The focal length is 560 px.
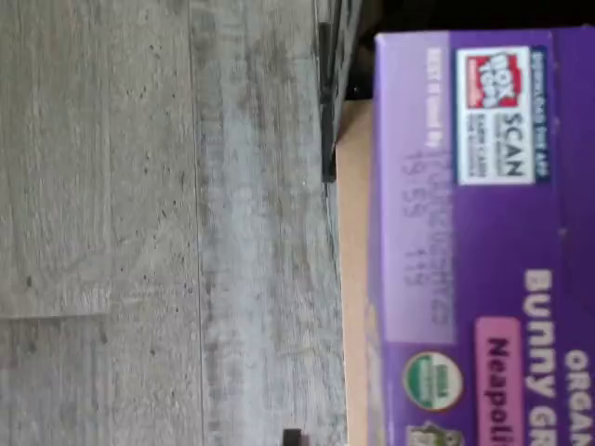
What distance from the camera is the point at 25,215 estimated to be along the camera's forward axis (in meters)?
0.37

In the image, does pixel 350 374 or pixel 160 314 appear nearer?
pixel 350 374

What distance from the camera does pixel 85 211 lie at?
373 mm

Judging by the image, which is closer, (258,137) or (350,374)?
(350,374)

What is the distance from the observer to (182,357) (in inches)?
14.33

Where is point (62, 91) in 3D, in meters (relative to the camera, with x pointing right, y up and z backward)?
(-0.164, 0.096, -0.381)

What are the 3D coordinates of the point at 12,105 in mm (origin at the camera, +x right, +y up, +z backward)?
(-197, 86, -380)

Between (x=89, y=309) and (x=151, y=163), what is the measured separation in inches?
4.07

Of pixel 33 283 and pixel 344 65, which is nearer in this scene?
pixel 344 65

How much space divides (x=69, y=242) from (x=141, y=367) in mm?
95

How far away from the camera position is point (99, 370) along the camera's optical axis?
0.36 m

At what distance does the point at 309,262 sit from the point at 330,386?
0.08 metres

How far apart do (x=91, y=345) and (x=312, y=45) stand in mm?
248

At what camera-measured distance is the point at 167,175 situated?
376mm

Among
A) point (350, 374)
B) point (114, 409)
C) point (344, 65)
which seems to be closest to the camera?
point (344, 65)

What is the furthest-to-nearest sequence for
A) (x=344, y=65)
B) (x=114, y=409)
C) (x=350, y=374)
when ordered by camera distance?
(x=114, y=409)
(x=350, y=374)
(x=344, y=65)

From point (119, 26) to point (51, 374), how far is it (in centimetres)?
23.6

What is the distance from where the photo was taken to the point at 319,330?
0.37 metres

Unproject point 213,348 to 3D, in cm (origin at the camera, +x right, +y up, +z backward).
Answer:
(-6.0, -7.5, -36.5)

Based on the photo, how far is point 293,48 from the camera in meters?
0.39

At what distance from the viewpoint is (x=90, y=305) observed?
1.203 ft

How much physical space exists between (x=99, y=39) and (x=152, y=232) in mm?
138

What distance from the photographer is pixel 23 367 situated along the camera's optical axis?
36.2 centimetres
